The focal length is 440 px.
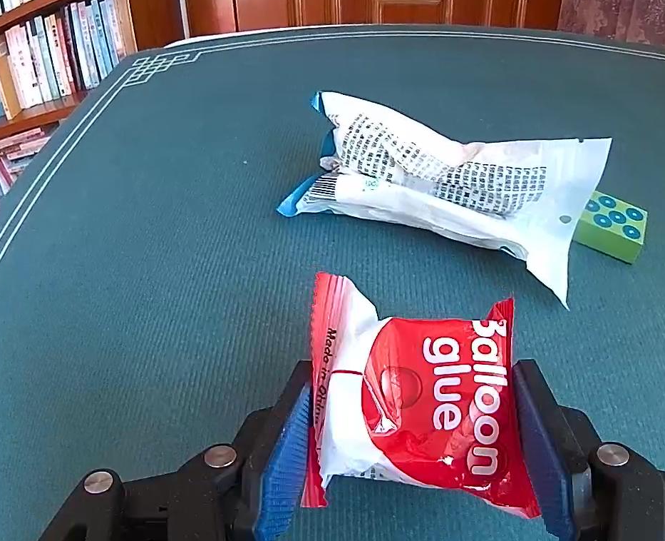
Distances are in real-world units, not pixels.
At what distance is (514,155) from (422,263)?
0.06 m

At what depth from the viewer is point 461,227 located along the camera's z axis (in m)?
0.17

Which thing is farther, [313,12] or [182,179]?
[313,12]

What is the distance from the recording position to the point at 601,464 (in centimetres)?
6.6

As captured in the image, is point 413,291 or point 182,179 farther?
point 182,179

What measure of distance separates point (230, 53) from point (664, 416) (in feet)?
1.46

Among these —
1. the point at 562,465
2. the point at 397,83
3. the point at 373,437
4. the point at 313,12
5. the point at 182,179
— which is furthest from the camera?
the point at 313,12

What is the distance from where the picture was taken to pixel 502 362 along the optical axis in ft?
0.35

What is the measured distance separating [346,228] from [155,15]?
0.82m

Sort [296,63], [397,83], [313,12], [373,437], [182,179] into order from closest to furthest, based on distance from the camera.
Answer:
1. [373,437]
2. [182,179]
3. [397,83]
4. [296,63]
5. [313,12]

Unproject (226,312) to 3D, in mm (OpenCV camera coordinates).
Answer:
(-45, 18, 182)

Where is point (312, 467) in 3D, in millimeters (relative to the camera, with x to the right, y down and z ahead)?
(-7, 49, 104)

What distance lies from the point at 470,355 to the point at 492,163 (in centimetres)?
8.4

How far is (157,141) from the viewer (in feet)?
0.94

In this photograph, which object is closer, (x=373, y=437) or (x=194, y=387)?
(x=373, y=437)

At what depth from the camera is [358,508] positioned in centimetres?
12.5

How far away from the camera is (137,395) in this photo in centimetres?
15.9

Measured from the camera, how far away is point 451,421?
10.0 cm

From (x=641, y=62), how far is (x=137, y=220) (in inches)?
19.64

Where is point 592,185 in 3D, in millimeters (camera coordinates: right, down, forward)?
(103, -34, 152)

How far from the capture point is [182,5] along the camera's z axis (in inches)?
32.85

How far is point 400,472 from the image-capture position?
95 mm

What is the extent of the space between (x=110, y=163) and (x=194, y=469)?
0.857 feet
